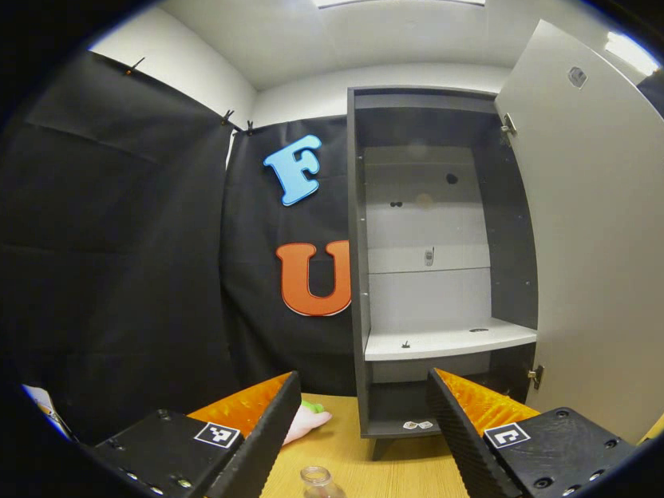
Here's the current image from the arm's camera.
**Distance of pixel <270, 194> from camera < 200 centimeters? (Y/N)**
Y

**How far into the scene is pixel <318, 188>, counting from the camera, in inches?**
40.3

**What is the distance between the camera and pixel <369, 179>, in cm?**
72.9

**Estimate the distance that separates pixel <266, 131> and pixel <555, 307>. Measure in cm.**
138.6

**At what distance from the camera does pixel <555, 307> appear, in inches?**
11.2

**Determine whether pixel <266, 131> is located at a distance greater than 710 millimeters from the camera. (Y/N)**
Y

